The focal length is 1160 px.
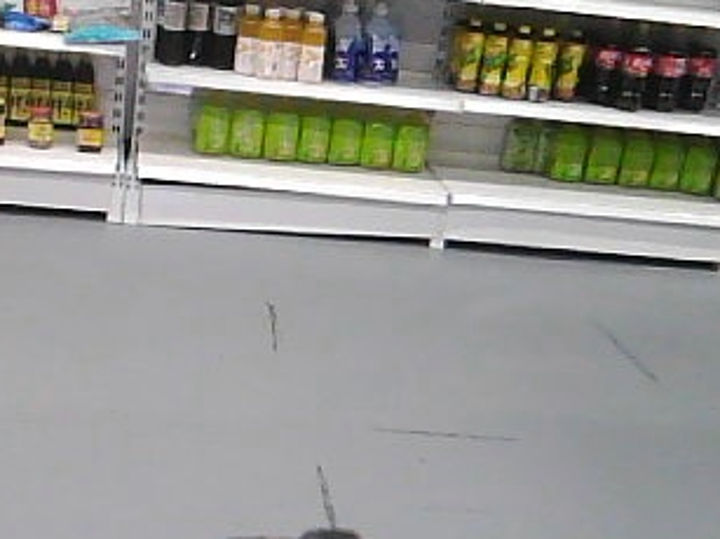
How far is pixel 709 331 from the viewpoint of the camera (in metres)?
2.996

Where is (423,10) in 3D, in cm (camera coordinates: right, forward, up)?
(18.2, 347.6, 76.0)

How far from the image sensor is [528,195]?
11.204 feet

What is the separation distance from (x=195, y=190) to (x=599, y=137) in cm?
123.2

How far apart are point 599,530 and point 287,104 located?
1748mm

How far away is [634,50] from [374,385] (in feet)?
4.988

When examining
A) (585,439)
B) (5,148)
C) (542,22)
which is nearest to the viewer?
(585,439)

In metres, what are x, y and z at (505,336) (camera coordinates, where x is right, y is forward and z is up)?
(0.341, 2.759, -0.159)

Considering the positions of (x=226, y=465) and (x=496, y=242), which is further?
(x=496, y=242)

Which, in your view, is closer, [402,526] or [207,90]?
[402,526]

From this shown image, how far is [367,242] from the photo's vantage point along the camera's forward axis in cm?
329.7

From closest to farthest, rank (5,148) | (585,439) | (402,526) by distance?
1. (402,526)
2. (585,439)
3. (5,148)

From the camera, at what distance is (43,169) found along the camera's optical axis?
3.052 metres

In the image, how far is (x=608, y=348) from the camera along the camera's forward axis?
2788 millimetres

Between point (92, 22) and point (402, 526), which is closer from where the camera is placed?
point (402, 526)

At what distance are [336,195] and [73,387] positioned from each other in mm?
1215

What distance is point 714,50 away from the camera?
354.0 cm

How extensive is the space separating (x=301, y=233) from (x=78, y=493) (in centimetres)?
151.4

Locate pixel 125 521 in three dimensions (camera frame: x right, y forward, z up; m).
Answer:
(-0.367, 1.783, -0.395)

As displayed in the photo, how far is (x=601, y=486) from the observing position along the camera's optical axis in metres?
2.130

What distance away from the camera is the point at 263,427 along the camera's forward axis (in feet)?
7.046

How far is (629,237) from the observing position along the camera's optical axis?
134.92 inches

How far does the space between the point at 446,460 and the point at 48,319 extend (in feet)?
3.039
